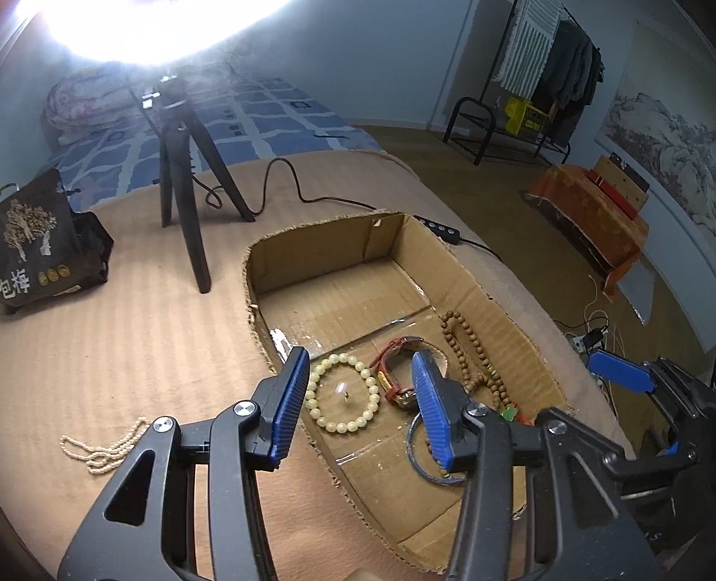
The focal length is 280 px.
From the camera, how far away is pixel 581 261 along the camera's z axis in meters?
1.10

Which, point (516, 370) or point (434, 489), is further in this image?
point (516, 370)

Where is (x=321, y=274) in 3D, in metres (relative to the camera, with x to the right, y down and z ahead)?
(-0.035, -0.016, 0.275)

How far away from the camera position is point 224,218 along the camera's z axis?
317mm

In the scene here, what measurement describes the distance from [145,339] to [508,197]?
63.76 inches

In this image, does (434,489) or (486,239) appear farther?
(486,239)

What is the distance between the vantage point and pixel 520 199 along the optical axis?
1357 mm

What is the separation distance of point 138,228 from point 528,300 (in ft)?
1.73

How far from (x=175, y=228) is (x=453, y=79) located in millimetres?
2083

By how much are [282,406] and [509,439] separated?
0.225 feet

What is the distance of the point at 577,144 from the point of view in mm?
1968

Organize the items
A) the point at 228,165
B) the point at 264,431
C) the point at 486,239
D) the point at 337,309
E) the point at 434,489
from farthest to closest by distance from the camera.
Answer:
the point at 486,239
the point at 228,165
the point at 337,309
the point at 434,489
the point at 264,431

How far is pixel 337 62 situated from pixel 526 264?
1.41 meters

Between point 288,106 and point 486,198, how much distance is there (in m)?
1.02

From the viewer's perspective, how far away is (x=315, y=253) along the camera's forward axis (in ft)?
0.83

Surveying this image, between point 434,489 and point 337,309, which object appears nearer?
point 434,489

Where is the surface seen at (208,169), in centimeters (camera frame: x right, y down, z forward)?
(-25.7, -20.7, 40.3)

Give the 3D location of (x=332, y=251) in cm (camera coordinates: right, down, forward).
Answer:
(-2.4, -3.7, 26.4)

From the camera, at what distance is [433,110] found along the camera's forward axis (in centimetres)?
169.4

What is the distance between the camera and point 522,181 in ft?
5.13

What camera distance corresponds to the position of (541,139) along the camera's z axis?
1987mm

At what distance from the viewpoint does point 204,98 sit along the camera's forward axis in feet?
2.24

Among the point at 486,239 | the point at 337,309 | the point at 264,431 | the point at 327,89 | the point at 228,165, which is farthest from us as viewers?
the point at 327,89
